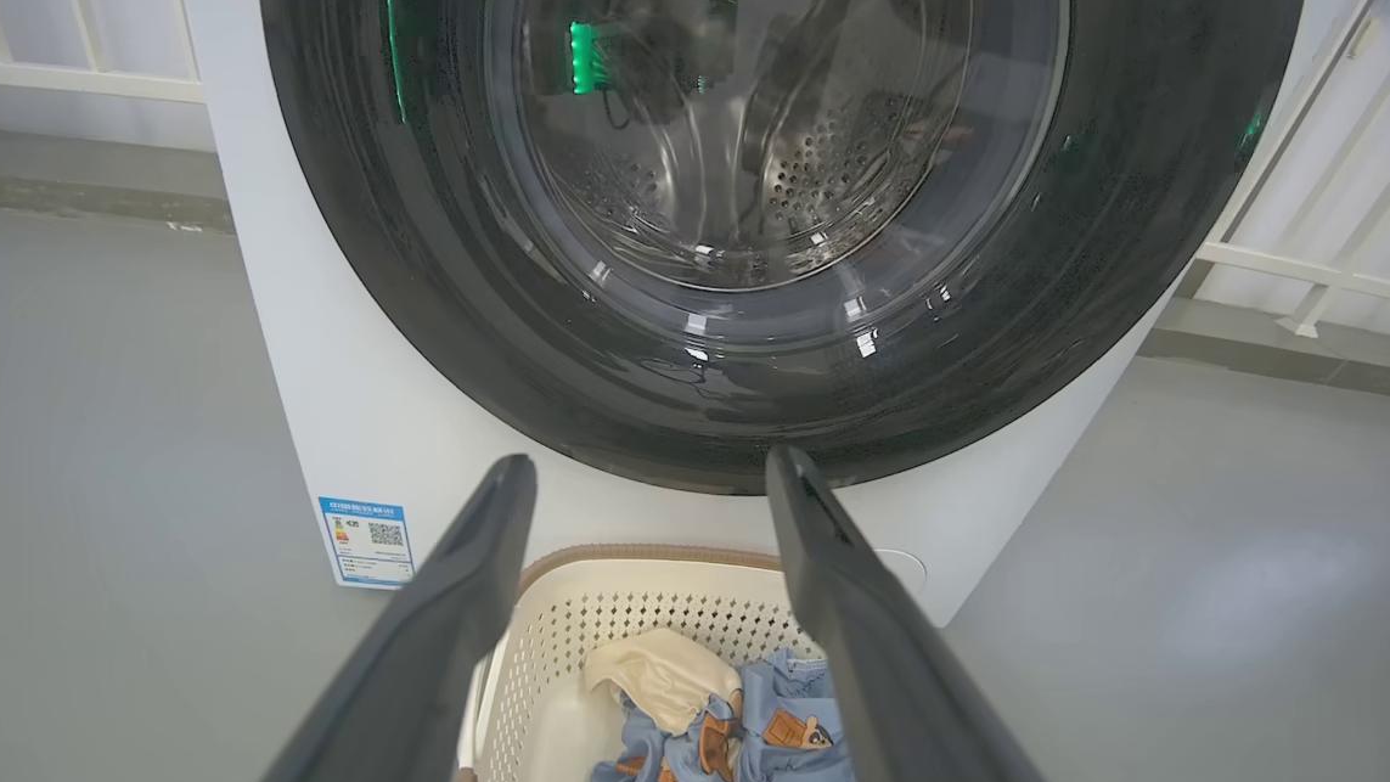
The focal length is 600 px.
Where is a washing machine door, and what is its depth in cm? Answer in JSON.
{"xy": [404, 305], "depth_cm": 32.6}
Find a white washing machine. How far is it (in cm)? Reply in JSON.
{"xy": [363, 410], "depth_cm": 40.1}
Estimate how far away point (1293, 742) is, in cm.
51.5
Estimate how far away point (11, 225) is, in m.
0.86
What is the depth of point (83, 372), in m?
0.65
